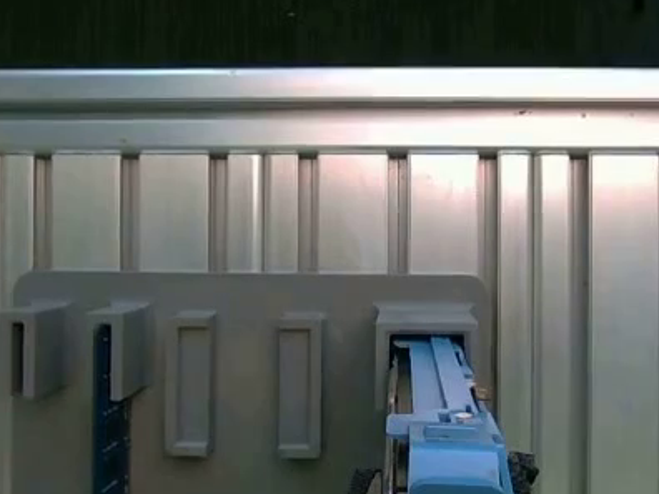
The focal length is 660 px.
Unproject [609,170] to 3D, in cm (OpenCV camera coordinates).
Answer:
(12.3, -3.4, 27.7)

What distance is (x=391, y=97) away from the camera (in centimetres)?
28.5

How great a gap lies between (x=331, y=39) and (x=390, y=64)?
0.106 m

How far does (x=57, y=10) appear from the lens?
115.1 centimetres

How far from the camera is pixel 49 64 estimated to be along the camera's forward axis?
3.792 feet

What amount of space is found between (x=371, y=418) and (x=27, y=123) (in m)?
0.199

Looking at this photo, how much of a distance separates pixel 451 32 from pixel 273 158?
873mm

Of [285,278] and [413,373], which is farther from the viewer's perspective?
[285,278]

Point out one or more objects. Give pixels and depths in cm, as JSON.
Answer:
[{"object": "disk", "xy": [448, 471], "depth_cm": 12.5}]

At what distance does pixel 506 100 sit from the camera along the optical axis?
28.0 centimetres

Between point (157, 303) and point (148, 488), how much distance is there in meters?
0.079

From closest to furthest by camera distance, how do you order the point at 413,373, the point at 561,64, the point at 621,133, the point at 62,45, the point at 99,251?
the point at 413,373
the point at 621,133
the point at 99,251
the point at 561,64
the point at 62,45

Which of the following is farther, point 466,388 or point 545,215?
point 545,215

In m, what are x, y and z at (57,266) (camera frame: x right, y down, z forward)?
(-0.119, 0.008, 0.305)

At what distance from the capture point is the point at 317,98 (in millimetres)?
289

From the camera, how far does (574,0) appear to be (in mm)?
1047

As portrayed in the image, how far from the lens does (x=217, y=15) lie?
3.666ft

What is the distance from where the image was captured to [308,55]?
1.101m
